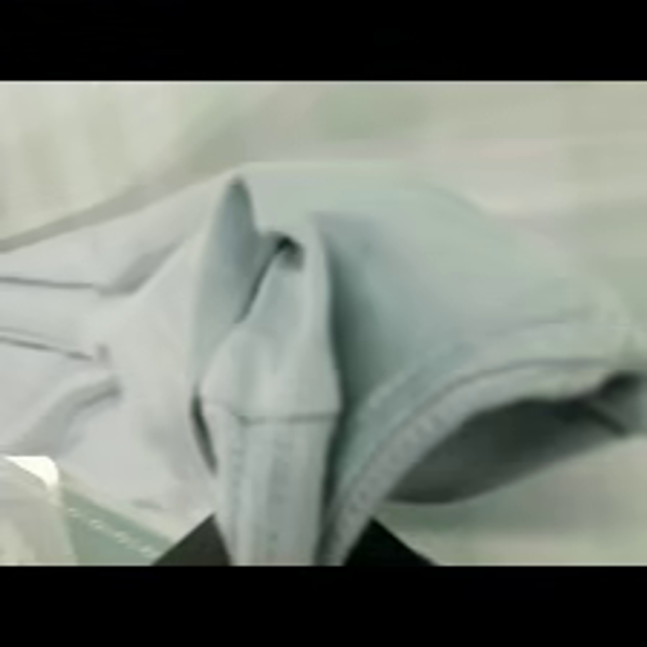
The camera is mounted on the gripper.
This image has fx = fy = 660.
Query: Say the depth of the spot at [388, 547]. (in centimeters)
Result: 13.9 cm
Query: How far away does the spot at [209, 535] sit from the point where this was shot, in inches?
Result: 5.6 in
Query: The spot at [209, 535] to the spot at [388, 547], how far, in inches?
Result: 1.5 in
